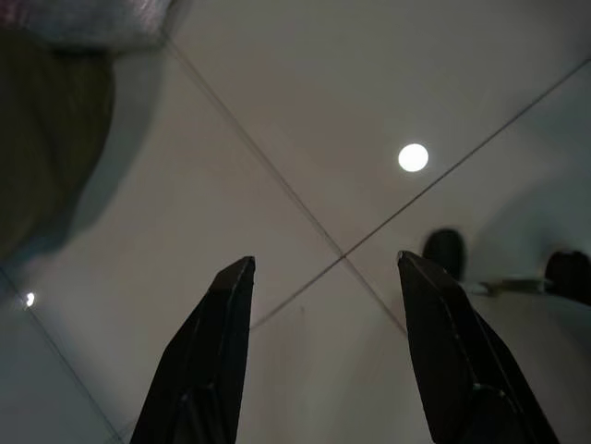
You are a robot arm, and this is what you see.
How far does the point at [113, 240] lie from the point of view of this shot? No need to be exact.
Looks like 850 mm.
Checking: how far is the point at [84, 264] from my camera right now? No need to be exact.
Close to 862 mm.
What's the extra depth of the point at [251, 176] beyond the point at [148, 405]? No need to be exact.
Roughly 659 mm farther from the camera.
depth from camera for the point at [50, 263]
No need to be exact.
Approximately 874 mm.
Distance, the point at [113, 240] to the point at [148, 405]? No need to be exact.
Best guess: 874 mm.
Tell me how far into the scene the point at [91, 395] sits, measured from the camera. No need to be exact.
About 858 mm.
